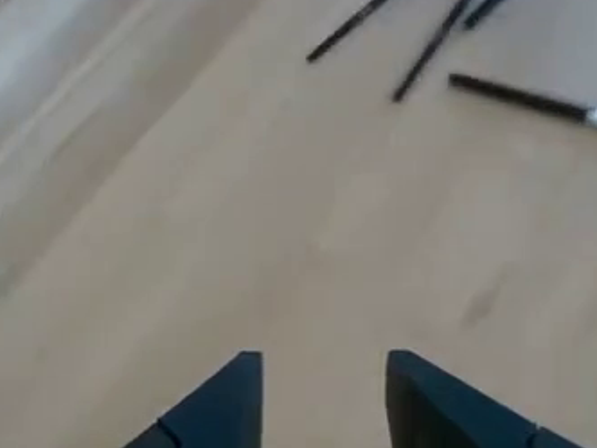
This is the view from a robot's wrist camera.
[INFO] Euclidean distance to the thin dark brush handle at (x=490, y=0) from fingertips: 14.3 in
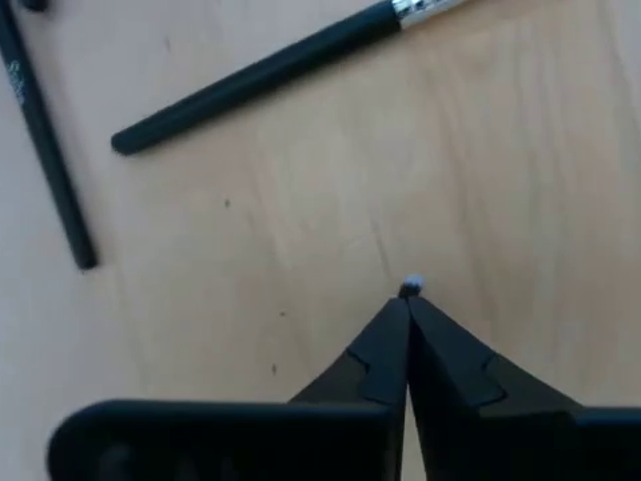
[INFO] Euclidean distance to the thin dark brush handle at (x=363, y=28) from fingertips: 2.8 in
